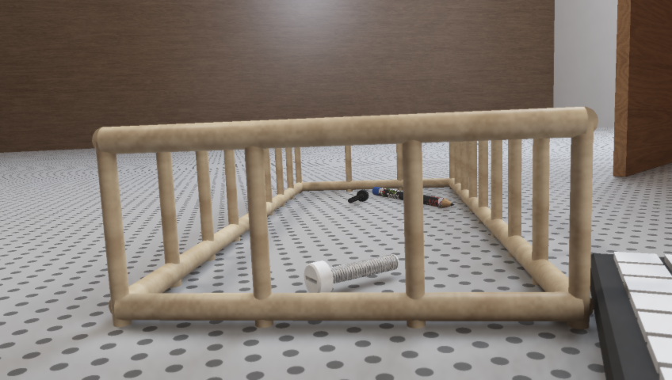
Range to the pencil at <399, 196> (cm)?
about 50.8 cm
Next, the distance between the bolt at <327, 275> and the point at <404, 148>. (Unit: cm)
about 7.4 cm
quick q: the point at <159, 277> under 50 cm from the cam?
yes
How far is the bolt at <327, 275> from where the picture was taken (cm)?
about 22.9 cm
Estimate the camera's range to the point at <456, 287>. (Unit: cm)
about 23.7 cm
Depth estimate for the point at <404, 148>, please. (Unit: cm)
about 18.5 cm
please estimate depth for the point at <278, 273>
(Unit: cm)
about 27.2 cm
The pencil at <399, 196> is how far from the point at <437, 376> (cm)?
about 35.8 cm
